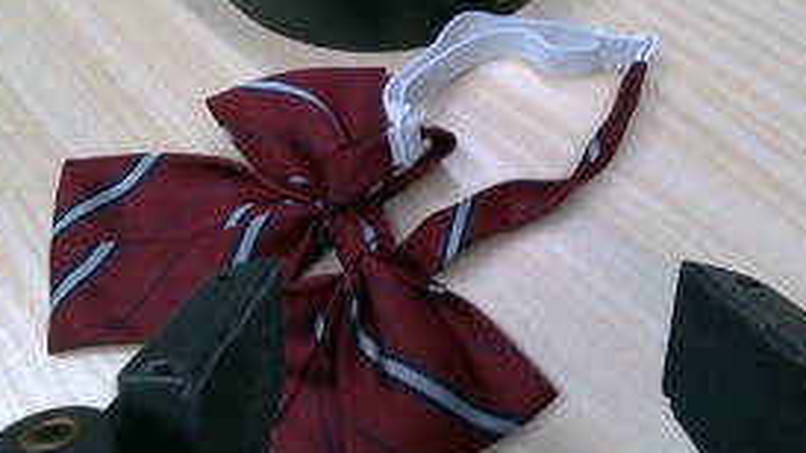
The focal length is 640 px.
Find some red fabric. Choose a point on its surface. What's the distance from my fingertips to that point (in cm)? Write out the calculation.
Where the fingertips would meet: pixel (464, 290), depth ~ 11.2 cm
Red fabric: pixel (413, 383), depth ~ 16.1 cm
Forward = object depth - fingertip depth = 16.1 - 11.2 = 4.9 cm
Right of the fingertips ~ -0.9 cm
Down from the fingertips ~ 2.6 cm
Total distance = sqrt(forward**2 + right**2 + down**2) = sqrt(4.9**2 + (-0.9)**2 + 2.6**2) = 5.6 cm
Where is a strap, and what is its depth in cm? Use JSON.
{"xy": [572, 51], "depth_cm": 20.2}
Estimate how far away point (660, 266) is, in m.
0.184
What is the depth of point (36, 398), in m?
0.182
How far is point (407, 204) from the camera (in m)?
0.198
